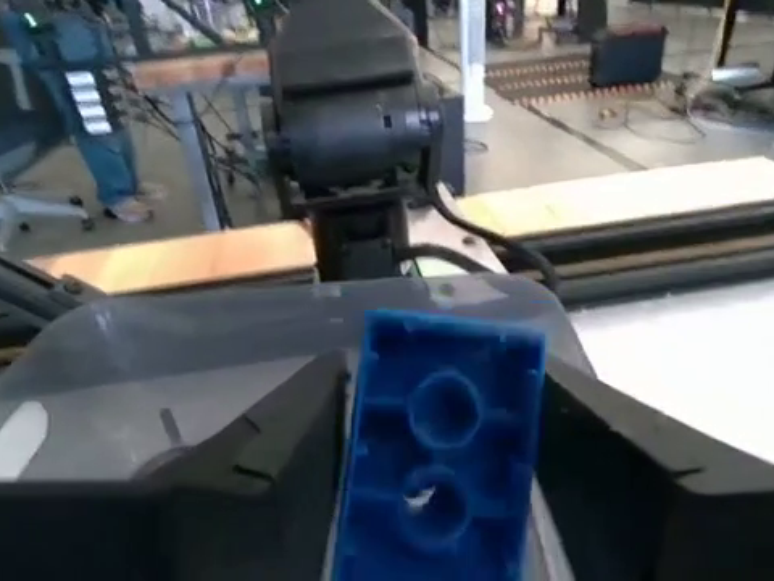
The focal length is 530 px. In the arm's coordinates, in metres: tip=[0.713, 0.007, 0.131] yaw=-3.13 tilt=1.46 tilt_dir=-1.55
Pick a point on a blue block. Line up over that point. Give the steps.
Blue block: at (437, 439)
Spot straight below the gripper: below the image
Gap right in the image ≈ 0.001 m
Gap up in the image ≈ -0.023 m (as if seen from straight overhead; perspective puts the point's pixel above the landing spot)
Image right, in the arm's axes = (cos(yaw), sin(yaw)) = (cos(-3.13), sin(-3.13)) = (-1.000, -0.012)
Image up, in the arm's axes = (-sin(yaw), cos(yaw)) = (0.012, -1.000)
Move = gap right · image right + gap up · image up = 0.001 · (-1.000, -0.012) + (-0.023) · (0.012, -1.000) = (-0.001, 0.023) m
Goal = tip + move = (0.713, 0.007) + (-0.001, 0.023) = (0.712, 0.030) m
Distance to move = √((-0.001)² + 0.023²) = 0.023 m
Lined up before moving (within 0.02 m)? 0.023 ≥ 0.02, so no
